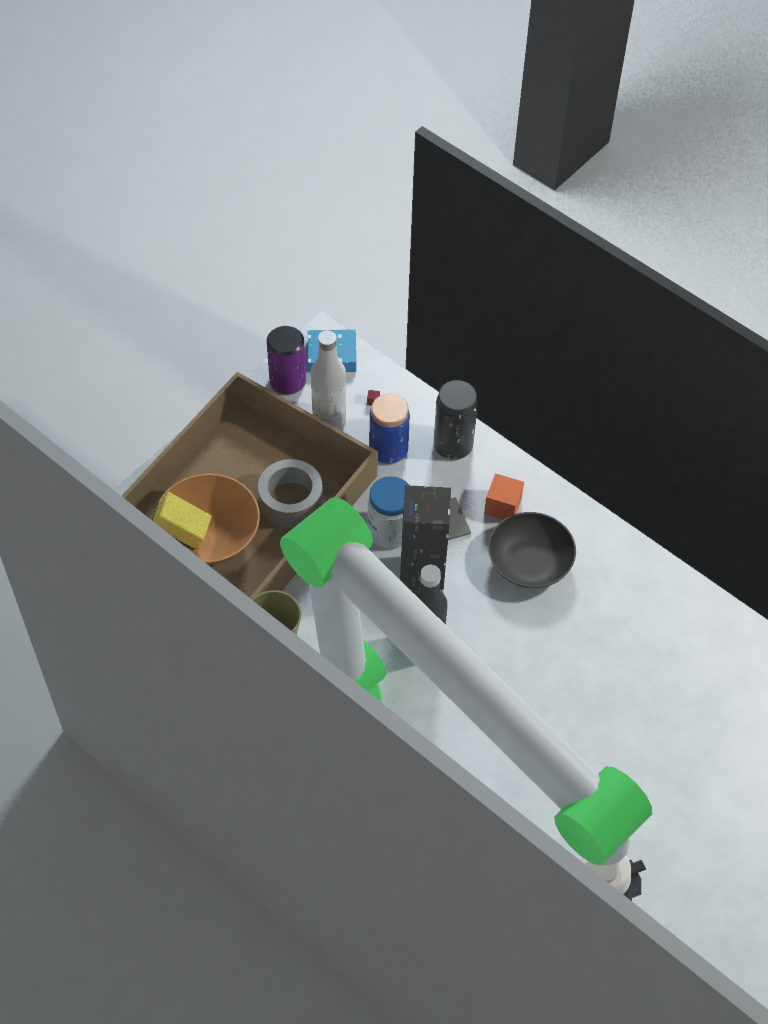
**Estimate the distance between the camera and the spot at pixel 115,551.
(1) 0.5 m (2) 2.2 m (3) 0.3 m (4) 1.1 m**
2

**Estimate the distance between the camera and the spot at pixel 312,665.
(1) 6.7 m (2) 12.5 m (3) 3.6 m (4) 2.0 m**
4

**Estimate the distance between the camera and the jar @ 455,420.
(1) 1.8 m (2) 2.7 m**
2

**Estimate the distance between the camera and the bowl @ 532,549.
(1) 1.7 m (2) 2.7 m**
2

